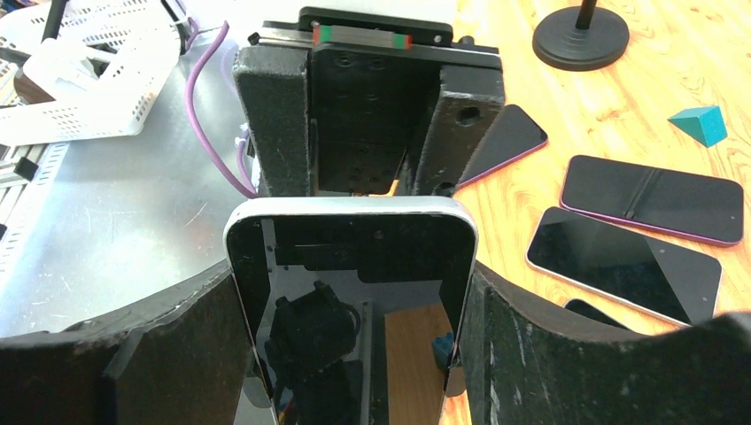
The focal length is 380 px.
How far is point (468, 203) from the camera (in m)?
0.409
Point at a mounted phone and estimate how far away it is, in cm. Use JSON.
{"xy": [343, 260], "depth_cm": 10.8}
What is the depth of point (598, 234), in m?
0.356
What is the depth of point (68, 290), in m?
0.460
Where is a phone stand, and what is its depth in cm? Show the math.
Position in the image: (580, 40)
Edge pixels: (537, 55), (625, 21)
Size in the image = √((625 − 537)² + (55 − 21)²) = 94 px
Physical size ≈ 11.3 cm
Distance = focal length × physical size / size in the image = 380 × 11.3 / 94 = 45.7 cm
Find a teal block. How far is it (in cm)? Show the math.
Position in the image: (700, 121)
Edge pixels: (692, 108), (704, 145)
Size in the image = √((704 − 692)² + (145 − 108)²) = 39 px
Physical size ≈ 4.1 cm
Distance = focal length × physical size / size in the image = 380 × 4.1 / 39 = 39.9 cm
